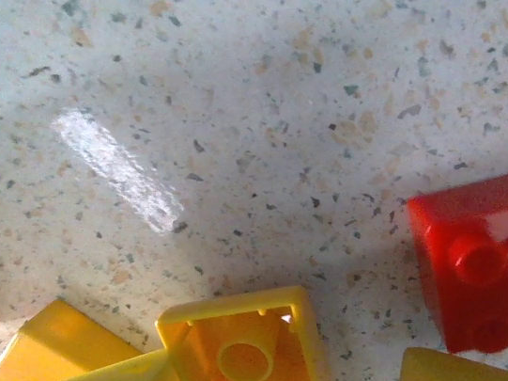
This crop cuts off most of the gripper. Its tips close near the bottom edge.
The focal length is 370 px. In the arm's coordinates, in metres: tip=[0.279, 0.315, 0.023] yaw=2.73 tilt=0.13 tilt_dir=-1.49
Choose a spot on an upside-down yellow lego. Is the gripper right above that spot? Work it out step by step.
Upside-down yellow lego: at (254, 376)
Going straight down, the gripper lands at: (293, 366)
Error right in the picture ≈ -0.009 m
Error up in the picture ≈ 0.003 m
Picture right, in the arm's axes = (cos(yaw), sin(yaw)) = (cos(2.73), sin(2.73)) = (-0.916, 0.400)
Picture up, in the arm's axes = (-sin(yaw), cos(yaw)) = (-0.400, -0.916)
Move = error right × picture right + error up × picture up = -0.009 × (-0.916, 0.400) + 0.003 × (-0.400, -0.916) = (0.007, -0.006) m
Goal = tip + move = (0.279, 0.315) + (0.007, -0.006) = (0.286, 0.309) m
Length of the move = √(0.007² + (-0.006)²) = 0.009 m
Lined up (within 0.02 m)? 0.009 < 0.02, so yes
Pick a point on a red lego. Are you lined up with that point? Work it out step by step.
Red lego: at (502, 263)
Going straight down, the gripper lands at: (293, 366)
Error right in the picture ≈ 0.040 m
Error up in the picture ≈ 0.034 m
Picture right, in the arm's axes = (cos(yaw), sin(yaw)) = (cos(2.73), sin(2.73)) = (-0.916, 0.400)
Picture up, in the arm's axes = (-sin(yaw), cos(yaw)) = (-0.400, -0.916)
Move = error right × picture right + error up × picture up = 0.040 × (-0.916, 0.400) + 0.034 × (-0.400, -0.916) = (-0.050, -0.015) m
Goal = tip + move = (0.279, 0.315) + (-0.050, -0.015) = (0.229, 0.300) m
Length of the move = √((-0.050)² + (-0.015)²) = 0.052 m
Lined up (within 0.02 m)? 0.052 ≥ 0.02, so no
